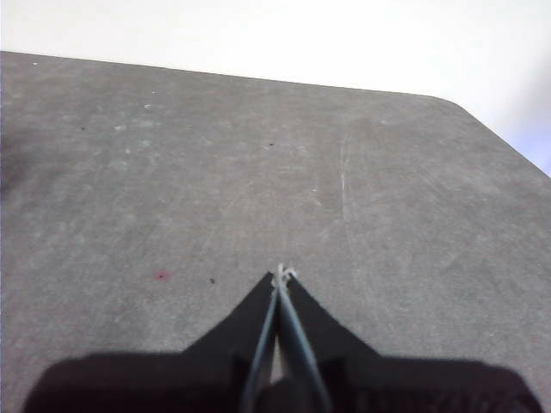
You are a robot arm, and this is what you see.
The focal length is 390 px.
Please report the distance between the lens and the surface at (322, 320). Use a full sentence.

The range from the camera to the surface at (322, 320) is 9.5 centimeters.

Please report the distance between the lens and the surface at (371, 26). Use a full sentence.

The range from the camera to the surface at (371, 26) is 67.4 centimeters.

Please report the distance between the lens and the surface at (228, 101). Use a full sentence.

The range from the camera to the surface at (228, 101) is 60.8 centimeters.

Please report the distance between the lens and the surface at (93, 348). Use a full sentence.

The range from the camera to the surface at (93, 348) is 23.2 centimeters.

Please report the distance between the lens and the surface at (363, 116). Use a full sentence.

The range from the camera to the surface at (363, 116) is 63.2 centimeters.

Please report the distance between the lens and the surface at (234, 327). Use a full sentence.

The range from the camera to the surface at (234, 327) is 8.9 centimeters.

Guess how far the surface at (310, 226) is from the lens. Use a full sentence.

The surface at (310, 226) appears at a camera distance of 36.2 centimeters.

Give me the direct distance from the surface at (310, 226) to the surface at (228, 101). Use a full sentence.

A straight line from the surface at (310, 226) to the surface at (228, 101) would be 32.6 centimeters long.

